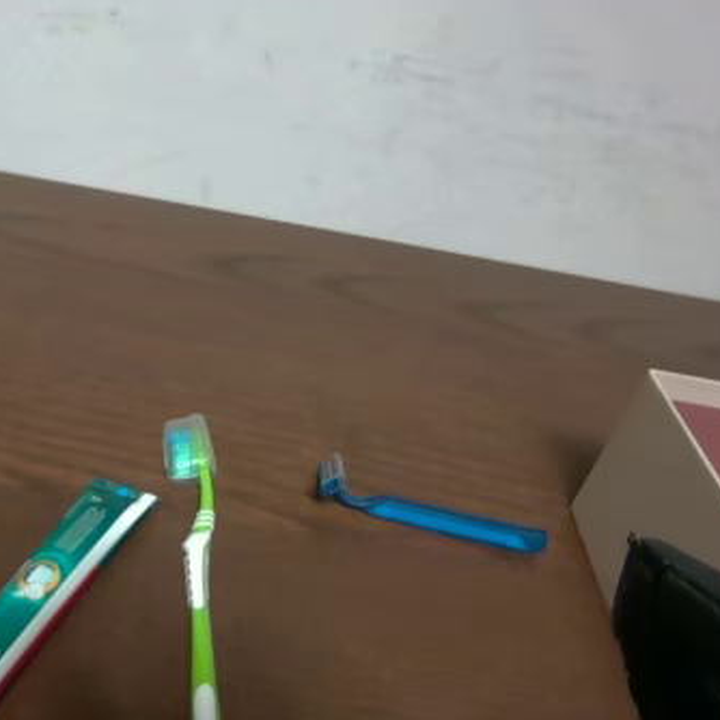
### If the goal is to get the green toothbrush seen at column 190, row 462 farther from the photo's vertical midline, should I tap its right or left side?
Right.

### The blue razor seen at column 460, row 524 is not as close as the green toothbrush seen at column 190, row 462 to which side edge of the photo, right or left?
Left.

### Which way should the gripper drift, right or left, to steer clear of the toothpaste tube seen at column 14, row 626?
Right.

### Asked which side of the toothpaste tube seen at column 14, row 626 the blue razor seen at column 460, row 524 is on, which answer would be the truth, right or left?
Right.

